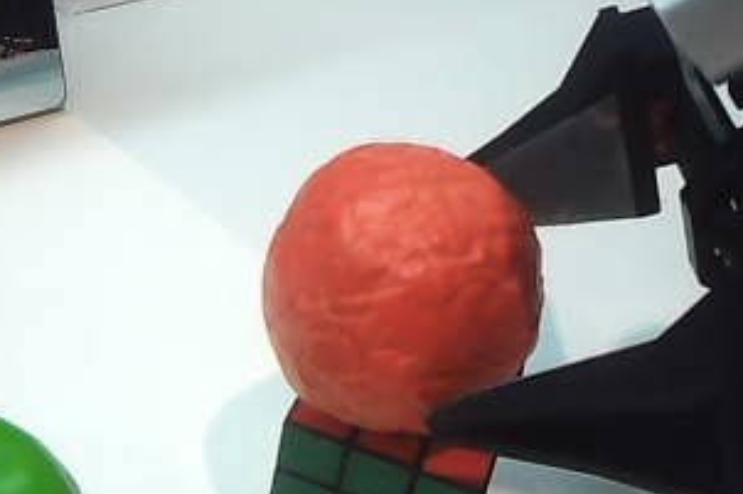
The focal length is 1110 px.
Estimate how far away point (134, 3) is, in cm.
57.3
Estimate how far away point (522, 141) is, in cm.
31.4
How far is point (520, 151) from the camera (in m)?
0.313
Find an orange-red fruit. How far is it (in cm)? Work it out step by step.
Pixel: (404, 291)
Endpoints: (402, 143), (402, 431)
Apparent size = 431 − 143 = 288 px
Real size ≈ 7.2 cm
Depth = focal length × real size / apparent size = 1110 × 7.2 / 288 = 27.8 cm
